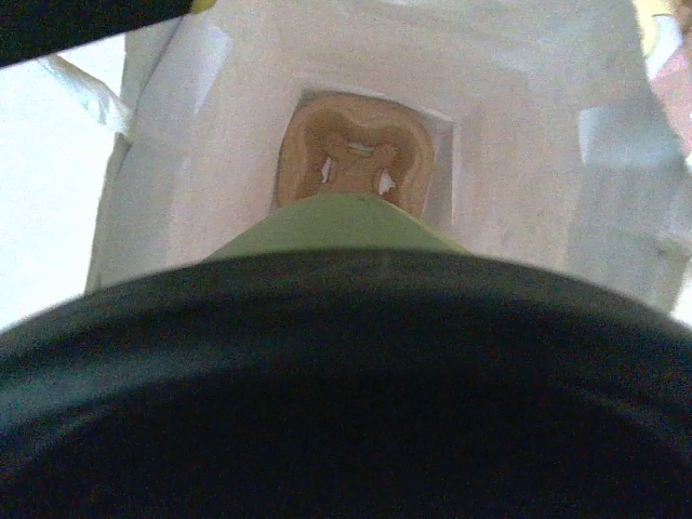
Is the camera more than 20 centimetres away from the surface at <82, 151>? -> yes
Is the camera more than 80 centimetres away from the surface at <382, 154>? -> no
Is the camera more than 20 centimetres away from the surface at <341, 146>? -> yes
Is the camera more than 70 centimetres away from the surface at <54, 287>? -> no
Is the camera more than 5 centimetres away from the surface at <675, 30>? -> yes
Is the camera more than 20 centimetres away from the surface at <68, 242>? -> yes
